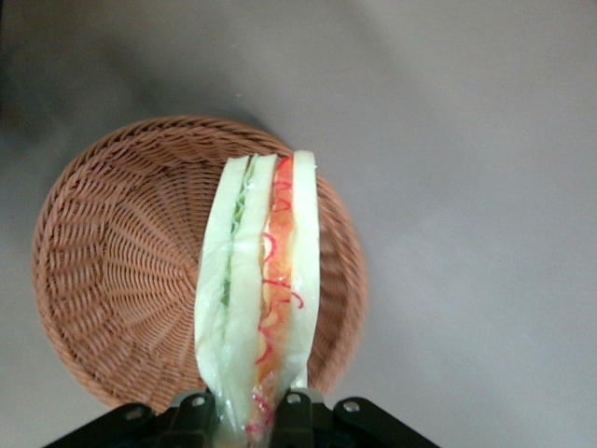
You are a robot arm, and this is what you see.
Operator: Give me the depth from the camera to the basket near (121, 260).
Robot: It's about 34.6 cm away.
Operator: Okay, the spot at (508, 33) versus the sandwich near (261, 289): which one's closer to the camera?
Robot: Pretty sure it's the sandwich near (261, 289).
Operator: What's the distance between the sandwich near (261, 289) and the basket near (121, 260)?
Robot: Roughly 26.0 cm.
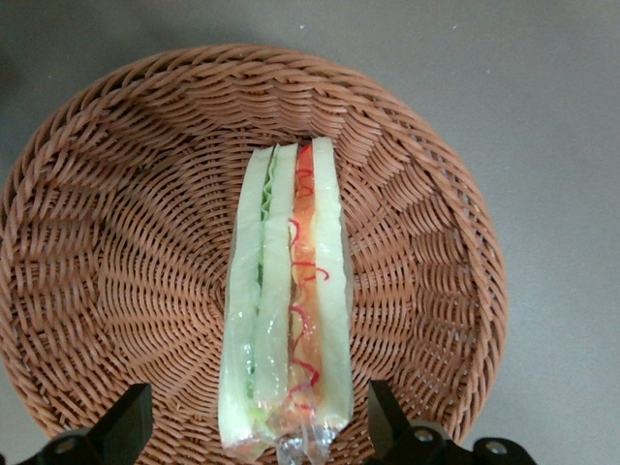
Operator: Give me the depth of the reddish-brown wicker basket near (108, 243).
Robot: It's about 24.4 cm away.
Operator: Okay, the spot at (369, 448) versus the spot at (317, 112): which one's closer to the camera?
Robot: Pretty sure it's the spot at (317, 112).
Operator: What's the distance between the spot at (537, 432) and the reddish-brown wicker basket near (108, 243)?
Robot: Roughly 33.2 cm.
